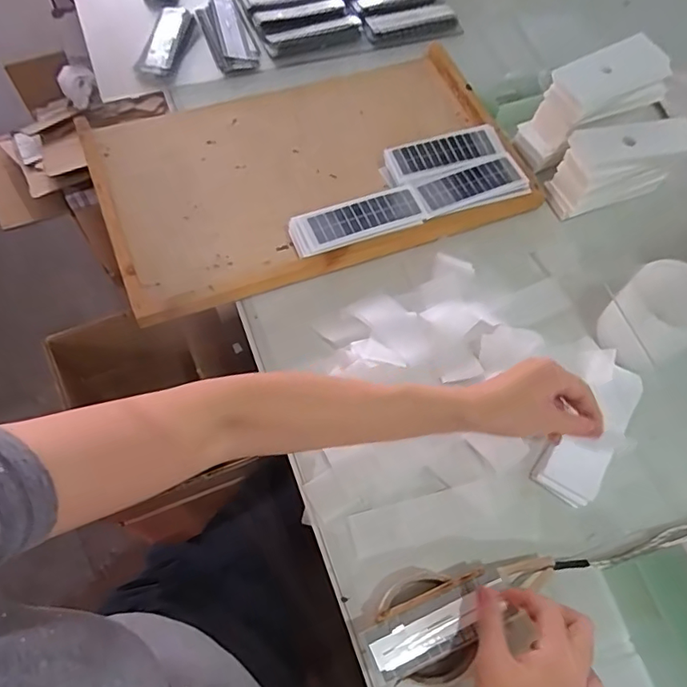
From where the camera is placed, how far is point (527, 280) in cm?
62.0

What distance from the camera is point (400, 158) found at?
686 millimetres

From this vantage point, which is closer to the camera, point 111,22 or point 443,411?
point 443,411

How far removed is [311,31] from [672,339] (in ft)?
2.188

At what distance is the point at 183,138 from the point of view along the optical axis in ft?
2.371

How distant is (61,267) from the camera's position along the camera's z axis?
1707 mm

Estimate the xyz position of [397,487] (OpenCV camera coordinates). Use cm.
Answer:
(5.4, 14.2, 49.2)

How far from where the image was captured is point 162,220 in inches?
25.59

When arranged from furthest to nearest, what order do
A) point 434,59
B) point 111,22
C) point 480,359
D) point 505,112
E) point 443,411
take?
point 111,22 → point 434,59 → point 505,112 → point 480,359 → point 443,411

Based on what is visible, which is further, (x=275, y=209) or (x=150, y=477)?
(x=275, y=209)

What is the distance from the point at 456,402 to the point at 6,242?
1691 mm

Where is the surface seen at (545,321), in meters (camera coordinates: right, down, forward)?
(0.232, -0.021, 0.596)

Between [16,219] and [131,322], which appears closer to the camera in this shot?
[131,322]

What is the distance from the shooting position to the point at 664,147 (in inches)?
25.36

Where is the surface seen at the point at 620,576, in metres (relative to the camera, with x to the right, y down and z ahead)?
(0.255, 0.213, 0.442)

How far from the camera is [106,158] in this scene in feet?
2.265

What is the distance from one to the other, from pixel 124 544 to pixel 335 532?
1.502ft

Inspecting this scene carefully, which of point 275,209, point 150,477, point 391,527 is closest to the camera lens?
point 150,477

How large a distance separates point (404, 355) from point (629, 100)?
446mm

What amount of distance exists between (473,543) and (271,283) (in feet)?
1.146

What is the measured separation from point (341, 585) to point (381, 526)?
0.214ft

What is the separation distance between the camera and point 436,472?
0.495 meters

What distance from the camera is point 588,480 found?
49.0 cm
